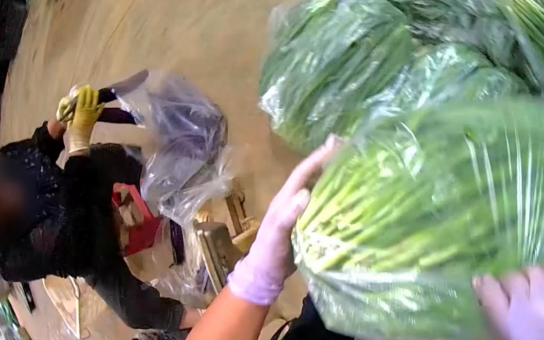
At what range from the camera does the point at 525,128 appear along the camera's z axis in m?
0.228

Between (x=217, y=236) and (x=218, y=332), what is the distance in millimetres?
402

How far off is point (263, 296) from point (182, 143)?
694 mm

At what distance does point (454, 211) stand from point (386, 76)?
1.528 ft

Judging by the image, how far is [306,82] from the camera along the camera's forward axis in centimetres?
63.5

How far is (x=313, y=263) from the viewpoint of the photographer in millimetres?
226

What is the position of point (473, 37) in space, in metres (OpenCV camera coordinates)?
(0.453, -0.335, 0.540)

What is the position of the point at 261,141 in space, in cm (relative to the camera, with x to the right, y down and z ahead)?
(-3.7, -9.8, 103.0)

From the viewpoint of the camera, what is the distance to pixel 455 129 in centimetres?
23.1

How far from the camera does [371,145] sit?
0.211 m

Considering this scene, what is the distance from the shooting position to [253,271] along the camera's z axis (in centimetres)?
29.0

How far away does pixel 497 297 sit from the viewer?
0.155 metres

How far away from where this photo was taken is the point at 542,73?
0.391 m

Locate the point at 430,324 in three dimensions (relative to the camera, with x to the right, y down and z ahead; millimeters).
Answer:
(106, 110, 167)

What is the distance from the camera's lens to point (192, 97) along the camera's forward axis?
0.986 m
